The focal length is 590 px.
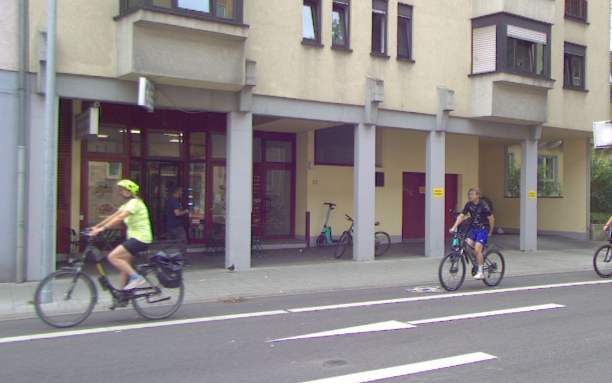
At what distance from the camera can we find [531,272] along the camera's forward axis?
40.4 feet

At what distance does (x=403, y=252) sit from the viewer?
1525 cm

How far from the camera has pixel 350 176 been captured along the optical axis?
18.2m

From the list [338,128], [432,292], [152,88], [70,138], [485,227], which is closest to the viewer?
[432,292]

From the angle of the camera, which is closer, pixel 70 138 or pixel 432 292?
pixel 432 292

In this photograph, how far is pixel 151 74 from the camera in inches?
480

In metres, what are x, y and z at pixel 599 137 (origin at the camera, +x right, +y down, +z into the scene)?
(7.88, -1.38, 15.37)

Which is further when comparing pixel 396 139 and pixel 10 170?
pixel 396 139

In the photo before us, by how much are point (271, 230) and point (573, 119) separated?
10.3m

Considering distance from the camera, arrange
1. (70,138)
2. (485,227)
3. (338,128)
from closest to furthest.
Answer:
(485,227), (70,138), (338,128)

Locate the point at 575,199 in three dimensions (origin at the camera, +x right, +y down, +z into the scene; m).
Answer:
(9.79, 0.29, 20.82)

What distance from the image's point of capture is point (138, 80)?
11.3 meters

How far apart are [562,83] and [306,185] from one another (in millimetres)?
8834

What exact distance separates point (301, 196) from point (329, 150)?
5.26 ft

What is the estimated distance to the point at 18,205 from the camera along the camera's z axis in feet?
36.5

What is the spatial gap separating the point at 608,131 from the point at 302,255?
8.73 m

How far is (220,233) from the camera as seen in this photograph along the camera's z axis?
15215mm

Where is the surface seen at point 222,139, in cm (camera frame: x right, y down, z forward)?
(-180, -109, 1312)

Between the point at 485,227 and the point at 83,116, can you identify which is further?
the point at 83,116

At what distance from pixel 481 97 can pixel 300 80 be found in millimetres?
5359

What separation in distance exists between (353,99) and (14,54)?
24.1 feet

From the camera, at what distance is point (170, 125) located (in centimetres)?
1607

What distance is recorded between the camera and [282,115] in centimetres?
1529
